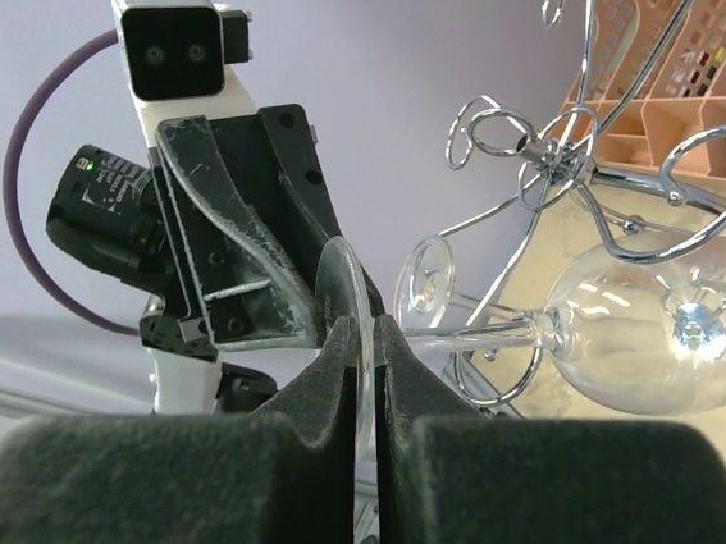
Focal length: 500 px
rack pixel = column 555, row 150
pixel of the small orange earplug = not found
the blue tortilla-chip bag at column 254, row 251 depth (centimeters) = no blue tortilla-chip bag in this image
